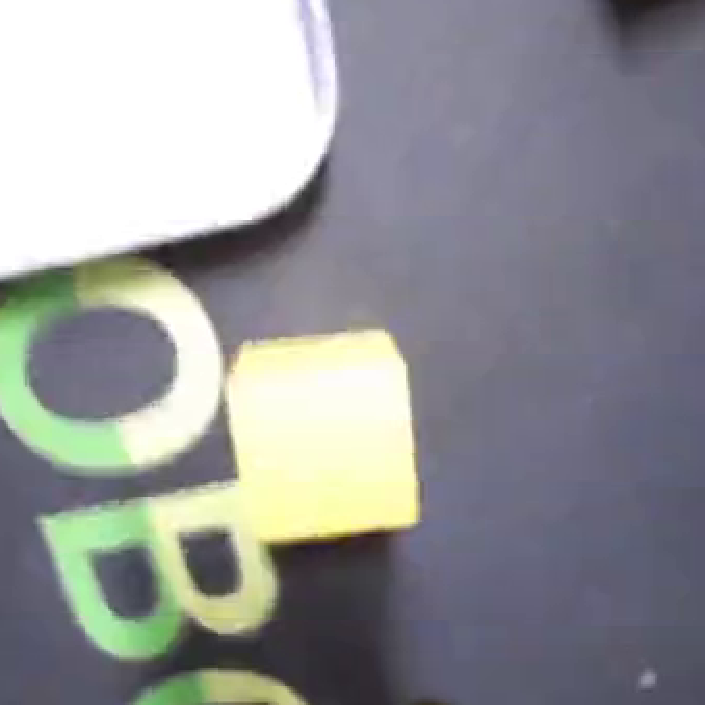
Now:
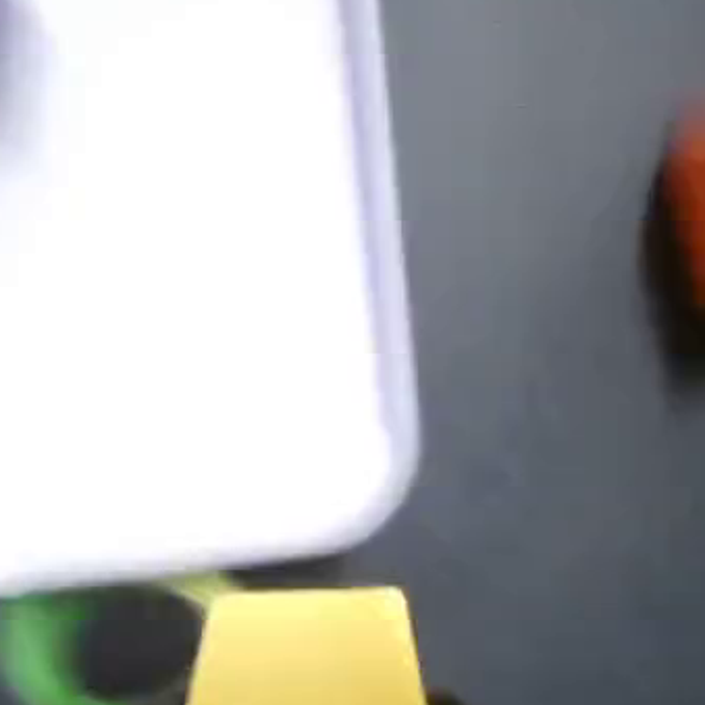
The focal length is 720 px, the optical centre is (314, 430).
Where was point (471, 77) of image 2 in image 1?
out of view
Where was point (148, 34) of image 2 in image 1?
out of view
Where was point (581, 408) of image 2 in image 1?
[576, 14]
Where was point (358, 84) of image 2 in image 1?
out of view
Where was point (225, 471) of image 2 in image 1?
[183, 123]
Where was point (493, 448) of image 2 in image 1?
[479, 73]
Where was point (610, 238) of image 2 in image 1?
out of view
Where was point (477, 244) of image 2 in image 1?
out of view
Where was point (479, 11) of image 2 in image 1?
out of view
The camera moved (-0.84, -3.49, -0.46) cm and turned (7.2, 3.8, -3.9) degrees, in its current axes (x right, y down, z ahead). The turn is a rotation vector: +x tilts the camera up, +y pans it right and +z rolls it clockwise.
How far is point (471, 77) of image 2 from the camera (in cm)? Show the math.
Match in image 1: out of view, so can't triangulate
Depth by eye ~ 8.9 cm
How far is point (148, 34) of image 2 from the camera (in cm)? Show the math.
Match in image 1: out of view, so can't triangulate
Depth by eye ~ 8.5 cm
